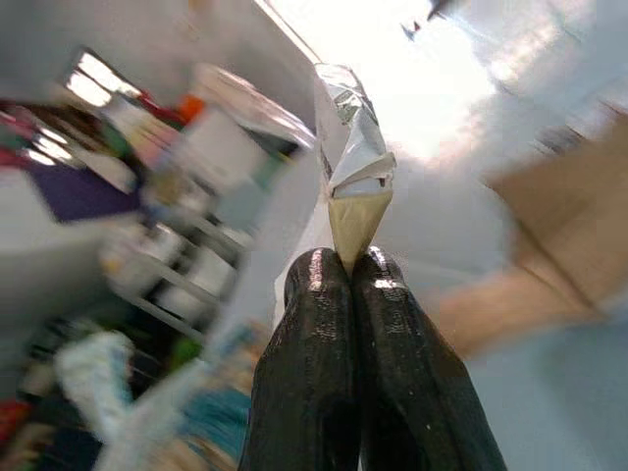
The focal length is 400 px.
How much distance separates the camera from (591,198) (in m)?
0.139

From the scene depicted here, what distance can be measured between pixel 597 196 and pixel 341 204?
107 mm

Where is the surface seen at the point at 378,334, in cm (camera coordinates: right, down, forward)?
(1.0, 1.6, 6.5)

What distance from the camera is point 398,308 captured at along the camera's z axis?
6.9 cm

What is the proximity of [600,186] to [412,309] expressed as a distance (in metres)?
0.112

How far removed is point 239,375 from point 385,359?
210mm

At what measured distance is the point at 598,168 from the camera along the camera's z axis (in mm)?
144

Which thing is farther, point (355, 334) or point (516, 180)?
point (516, 180)

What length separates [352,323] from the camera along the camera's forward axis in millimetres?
67

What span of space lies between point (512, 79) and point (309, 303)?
286mm

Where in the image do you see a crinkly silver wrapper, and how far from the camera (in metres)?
(352,147), 0.085 metres

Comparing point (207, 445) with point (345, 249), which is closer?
point (345, 249)

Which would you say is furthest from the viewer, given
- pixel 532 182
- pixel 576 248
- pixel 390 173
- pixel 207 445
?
pixel 207 445

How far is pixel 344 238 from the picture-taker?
8.7 centimetres

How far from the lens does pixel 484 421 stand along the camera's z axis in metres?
0.063

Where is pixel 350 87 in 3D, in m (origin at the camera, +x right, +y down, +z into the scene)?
(0.009, -0.039, 0.105)

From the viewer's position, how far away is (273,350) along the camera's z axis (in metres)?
0.065

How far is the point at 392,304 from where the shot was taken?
69 millimetres
